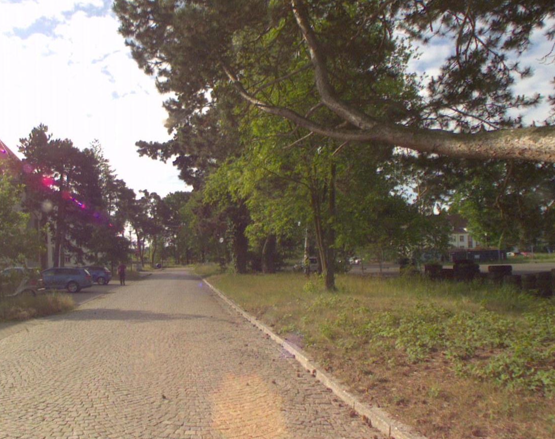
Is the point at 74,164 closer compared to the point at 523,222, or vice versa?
the point at 523,222

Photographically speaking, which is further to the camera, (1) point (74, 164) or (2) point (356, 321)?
(1) point (74, 164)

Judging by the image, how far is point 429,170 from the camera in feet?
51.2

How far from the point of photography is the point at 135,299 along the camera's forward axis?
1987cm

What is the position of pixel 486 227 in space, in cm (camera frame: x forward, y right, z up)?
(1539, 548, -29)

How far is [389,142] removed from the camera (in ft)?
33.8

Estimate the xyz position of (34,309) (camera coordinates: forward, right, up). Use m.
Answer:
(13.61, -7.55, -2.72)

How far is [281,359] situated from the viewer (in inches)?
302

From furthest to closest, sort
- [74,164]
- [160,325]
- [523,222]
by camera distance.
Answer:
[74,164]
[523,222]
[160,325]

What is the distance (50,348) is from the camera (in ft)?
26.1

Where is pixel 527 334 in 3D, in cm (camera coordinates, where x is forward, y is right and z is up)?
(726, 310, -152)

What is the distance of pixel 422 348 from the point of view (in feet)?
22.8

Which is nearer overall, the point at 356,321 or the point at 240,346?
the point at 240,346

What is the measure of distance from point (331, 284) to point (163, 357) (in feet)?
35.0

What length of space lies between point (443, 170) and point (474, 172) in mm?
828

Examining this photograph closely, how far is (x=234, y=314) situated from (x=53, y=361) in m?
7.95

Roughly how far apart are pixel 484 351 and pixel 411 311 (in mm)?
3959

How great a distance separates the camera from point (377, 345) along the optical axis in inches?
293

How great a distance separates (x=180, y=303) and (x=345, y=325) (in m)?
9.41

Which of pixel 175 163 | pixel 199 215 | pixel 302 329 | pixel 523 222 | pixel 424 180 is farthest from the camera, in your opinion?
pixel 199 215

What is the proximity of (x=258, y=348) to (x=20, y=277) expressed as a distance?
39.7 ft

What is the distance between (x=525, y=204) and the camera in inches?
520

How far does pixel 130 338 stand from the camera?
9084mm
